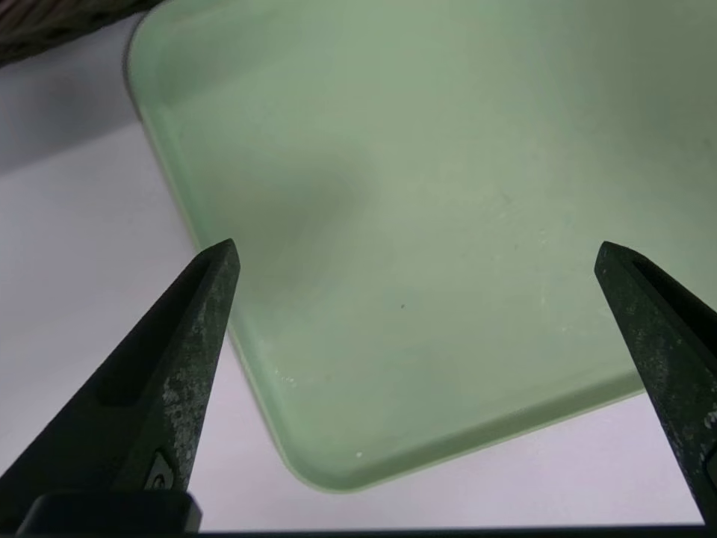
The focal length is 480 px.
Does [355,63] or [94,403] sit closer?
[94,403]

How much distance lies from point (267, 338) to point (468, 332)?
0.11m

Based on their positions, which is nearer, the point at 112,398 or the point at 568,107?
the point at 112,398

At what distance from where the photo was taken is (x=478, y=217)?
0.25 meters

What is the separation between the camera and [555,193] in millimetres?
252

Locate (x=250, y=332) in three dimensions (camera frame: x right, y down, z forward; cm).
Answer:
(-5.8, 3.5, 26.6)

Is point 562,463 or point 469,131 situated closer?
point 469,131

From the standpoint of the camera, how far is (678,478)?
0.885 ft

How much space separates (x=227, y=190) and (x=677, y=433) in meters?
0.23

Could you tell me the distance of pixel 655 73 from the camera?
243mm

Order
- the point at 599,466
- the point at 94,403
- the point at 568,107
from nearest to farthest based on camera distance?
the point at 94,403, the point at 568,107, the point at 599,466

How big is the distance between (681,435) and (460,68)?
20.9 cm

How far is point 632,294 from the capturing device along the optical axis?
103 mm

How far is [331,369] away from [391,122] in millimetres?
137

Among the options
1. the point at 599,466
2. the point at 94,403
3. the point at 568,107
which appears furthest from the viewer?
the point at 599,466

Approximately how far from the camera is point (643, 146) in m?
0.25

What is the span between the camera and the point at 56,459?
6.7 cm

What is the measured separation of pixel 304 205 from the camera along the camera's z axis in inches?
10.10

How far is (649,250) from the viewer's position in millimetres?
254

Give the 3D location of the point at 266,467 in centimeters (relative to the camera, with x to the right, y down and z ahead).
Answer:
(-5.2, 11.3, 27.5)

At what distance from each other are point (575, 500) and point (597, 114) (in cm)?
21.8

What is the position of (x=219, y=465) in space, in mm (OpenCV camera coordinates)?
(-79, 112, 276)

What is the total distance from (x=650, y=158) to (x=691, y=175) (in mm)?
25
